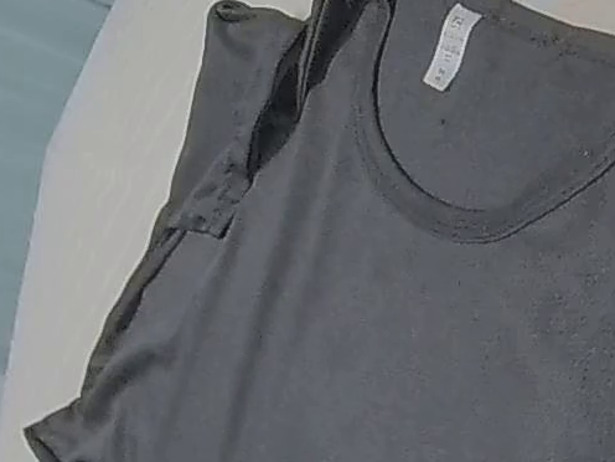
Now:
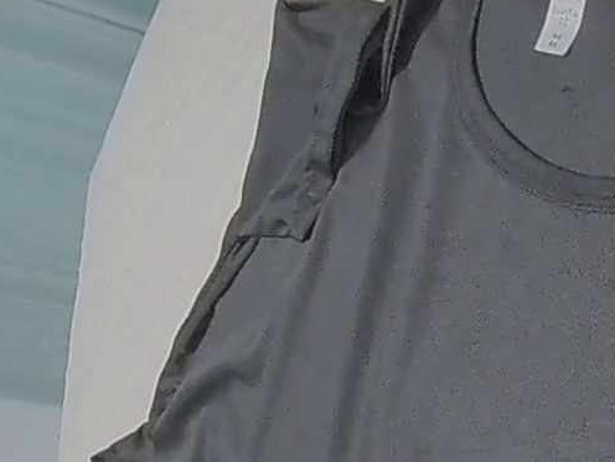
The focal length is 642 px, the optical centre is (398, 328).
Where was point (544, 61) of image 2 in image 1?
[429, 93]
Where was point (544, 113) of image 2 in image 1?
[422, 142]
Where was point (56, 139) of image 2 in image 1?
[18, 107]
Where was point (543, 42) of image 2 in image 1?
[430, 76]
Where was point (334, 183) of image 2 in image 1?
[249, 186]
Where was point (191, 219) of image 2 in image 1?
[132, 203]
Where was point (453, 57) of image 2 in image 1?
[358, 79]
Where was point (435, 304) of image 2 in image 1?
[318, 310]
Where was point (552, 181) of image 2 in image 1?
[419, 208]
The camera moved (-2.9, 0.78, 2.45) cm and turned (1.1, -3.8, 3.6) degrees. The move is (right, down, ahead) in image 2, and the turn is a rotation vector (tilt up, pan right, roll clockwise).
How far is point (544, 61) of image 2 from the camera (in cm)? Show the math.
Match in image 1: (429, 93)
Lens distortion: too large to triangulate
Depth by eye ~ 20.8 cm
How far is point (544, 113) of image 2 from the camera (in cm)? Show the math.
Match in image 1: (422, 142)
Lens distortion: too large to triangulate
Depth by eye ~ 20.5 cm
